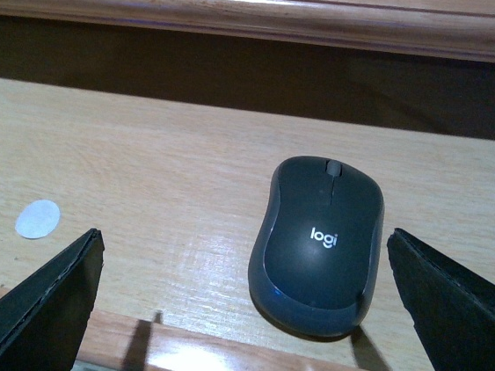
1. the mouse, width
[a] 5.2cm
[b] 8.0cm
[a] 5.2cm
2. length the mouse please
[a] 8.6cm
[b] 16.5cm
[a] 8.6cm
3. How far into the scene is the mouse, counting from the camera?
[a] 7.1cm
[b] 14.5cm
[b] 14.5cm
